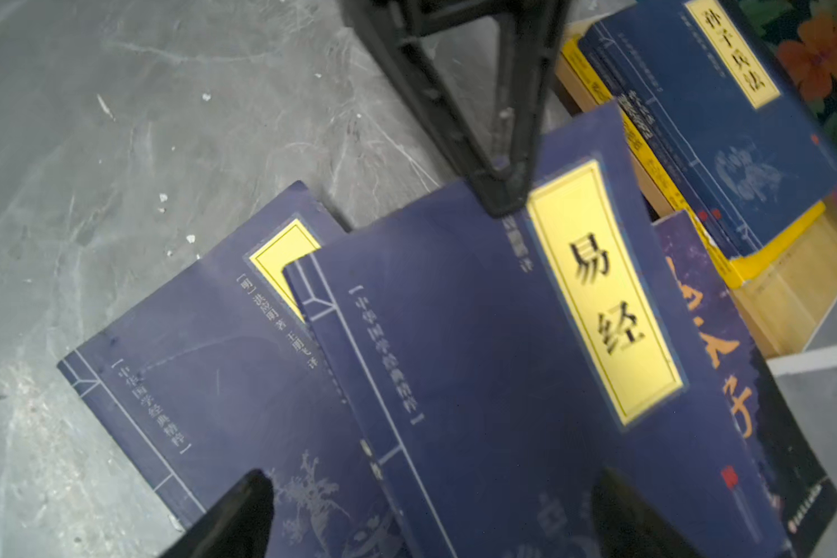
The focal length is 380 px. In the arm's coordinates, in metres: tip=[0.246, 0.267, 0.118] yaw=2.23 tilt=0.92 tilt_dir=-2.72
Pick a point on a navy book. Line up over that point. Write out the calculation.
Navy book: at (512, 347)
Where the gripper would land: (393, 479)
Gap right in the picture ≈ 0.040 m
Gap up in the picture ≈ 0.040 m
Picture right, in the arm's axes = (cos(yaw), sin(yaw)) = (cos(2.23), sin(2.23)) = (-0.612, 0.790)
Picture up, in the arm's axes = (-sin(yaw), cos(yaw)) = (-0.790, -0.612)
Move = gap right · picture right + gap up · picture up = 0.040 · (-0.612, 0.790) + 0.040 · (-0.790, -0.612) = (-0.056, 0.007) m
Target = tip + move = (0.246, 0.267) + (-0.056, 0.007) = (0.190, 0.274) m
Length of the move = √((-0.056)² + 0.007²) = 0.056 m
Lined up before the move (within 0.02 m)? 0.056 ≥ 0.02, so no
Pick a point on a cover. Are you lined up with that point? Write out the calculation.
Cover: at (717, 103)
Where the gripper would land: (393, 479)
Gap right in the picture ≈ 0.217 m
Gap up in the picture ≈ 0.209 m
Picture right, in the arm's axes = (cos(yaw), sin(yaw)) = (cos(2.23), sin(2.23)) = (-0.612, 0.790)
Picture up, in the arm's axes = (-sin(yaw), cos(yaw)) = (-0.790, -0.612)
Move = gap right · picture right + gap up · picture up = 0.217 · (-0.612, 0.790) + 0.209 · (-0.790, -0.612) = (-0.298, 0.044) m
Target = tip + move = (0.246, 0.267) + (-0.298, 0.044) = (-0.052, 0.311) m
Length of the move = √((-0.298)² + 0.044²) = 0.301 m
Lined up (within 0.02 m)? 0.301 ≥ 0.02, so no
